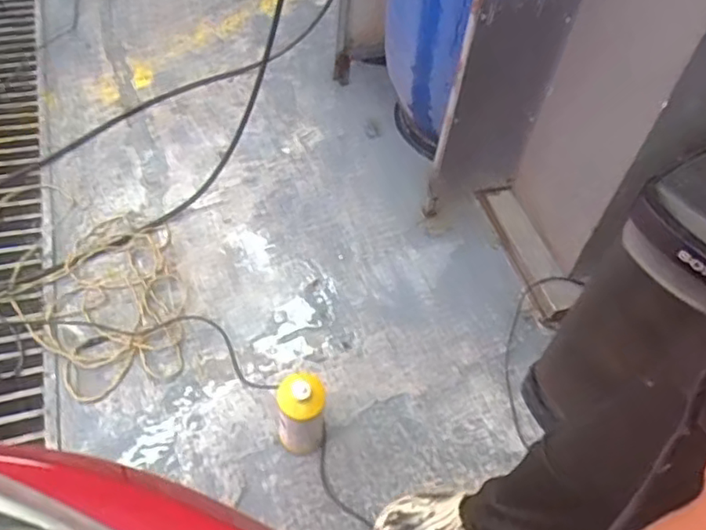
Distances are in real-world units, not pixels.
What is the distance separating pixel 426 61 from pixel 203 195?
0.702m

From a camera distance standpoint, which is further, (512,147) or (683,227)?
(512,147)

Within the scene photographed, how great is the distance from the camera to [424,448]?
1.324 meters

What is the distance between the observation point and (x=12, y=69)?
206.3 centimetres

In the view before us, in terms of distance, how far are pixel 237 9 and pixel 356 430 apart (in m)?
1.681

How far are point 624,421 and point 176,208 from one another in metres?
1.336

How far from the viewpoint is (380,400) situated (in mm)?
1377

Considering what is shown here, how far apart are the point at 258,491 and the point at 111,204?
0.918 m

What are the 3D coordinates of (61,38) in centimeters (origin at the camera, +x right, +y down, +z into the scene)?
(-108.6, -84.2, 227.8)

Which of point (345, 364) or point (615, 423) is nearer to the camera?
point (615, 423)

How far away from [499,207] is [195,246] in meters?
0.804

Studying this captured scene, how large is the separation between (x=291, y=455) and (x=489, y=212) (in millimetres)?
800

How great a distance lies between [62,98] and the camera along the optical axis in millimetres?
1974

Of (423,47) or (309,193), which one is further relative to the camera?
(309,193)

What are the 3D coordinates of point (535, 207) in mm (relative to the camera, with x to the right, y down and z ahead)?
(461, -146, 1614)

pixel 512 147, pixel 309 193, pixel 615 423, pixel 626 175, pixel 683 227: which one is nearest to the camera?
pixel 615 423

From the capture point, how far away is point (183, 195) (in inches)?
68.81

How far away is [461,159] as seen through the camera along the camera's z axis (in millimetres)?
1567

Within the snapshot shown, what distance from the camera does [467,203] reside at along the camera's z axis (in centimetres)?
170.7

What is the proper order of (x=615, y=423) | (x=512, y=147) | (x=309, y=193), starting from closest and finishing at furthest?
(x=615, y=423) → (x=512, y=147) → (x=309, y=193)

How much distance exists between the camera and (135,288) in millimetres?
1519

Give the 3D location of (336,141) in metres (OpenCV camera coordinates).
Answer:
(-0.051, -0.375, 1.902)

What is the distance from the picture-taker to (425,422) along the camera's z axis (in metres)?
1.355
